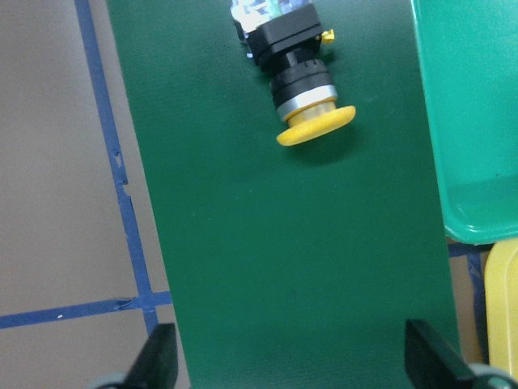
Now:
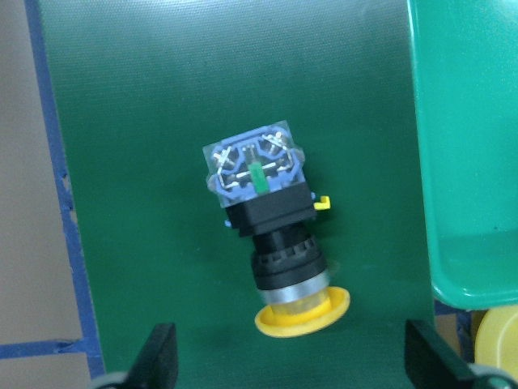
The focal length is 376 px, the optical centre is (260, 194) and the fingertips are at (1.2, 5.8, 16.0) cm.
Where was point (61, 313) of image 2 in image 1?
[119, 274]
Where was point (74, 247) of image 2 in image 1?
[126, 215]
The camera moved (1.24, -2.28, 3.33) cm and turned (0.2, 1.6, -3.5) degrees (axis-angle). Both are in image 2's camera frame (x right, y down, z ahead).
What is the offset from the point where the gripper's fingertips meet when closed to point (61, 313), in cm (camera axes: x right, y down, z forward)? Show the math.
In image 1: (119, 274)
Lens distortion: small
Corrected for the turn = (119, 274) rotated by (-0.2, -1.6, 3.5) degrees = (102, 267)
Parallax in y = 267 − 313 = -46 px
Pixels from centre = 267 − 194 = 73 px
Depth = (focal length × move down − pixels from centre × move ahead) / parallax = (376 × (-2.28) − 73 × 3.33) / (-46) = (-857.28 − 243.09) / (-46) = -1100.37 / (-46) = 23.9 cm
Right of the camera = (x − centre x) × depth / focal length = (61 − 260) × 23.9 / 376 = -12.6 cm
Down from the camera = (y − centre y) × depth / focal length = (313 − 194) × 23.9 / 376 = 7.6 cm
From the fingertips = (right, down, depth) − fingertips = (-12.6, 7.6, 23.9) − (1.2, 5.8, 16.0) = (-13.8, 1.8, 7.9) cm
If I closed now, would that point be between the fingertips? no
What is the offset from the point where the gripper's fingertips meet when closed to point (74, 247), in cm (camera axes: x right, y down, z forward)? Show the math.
In image 1: (126, 215)
Lens distortion: small
Corrected for the turn = (126, 215) rotated by (-0.2, -1.6, 3.5) degrees = (113, 208)
Parallax in x = 113 − 74 = 39 px
Pixels from centre = 113 − 260 = -147 px
Depth = (focal length × move right − pixels from centre × move ahead) / parallax = (376 × 1.24 − (-147) × 3.33) / 39 = (466.24 − (-489.51)) / 39 = 955.75 / 39 = 24.5 cm
Right of the camera = (x − centre x) × depth / focal length = (74 − 260) × 24.5 / 376 = -12.1 cm
Down from the camera = (y − centre y) × depth / focal length = (247 − 194) × 24.5 / 376 = 3.5 cm
From the fingertips = (right, down, depth) − fingertips = (-12.1, 3.5, 24.5) − (1.2, 5.8, 16.0) = (-13.3, -2.3, 8.5) cm
If I closed now, would that point be between the fingertips? no
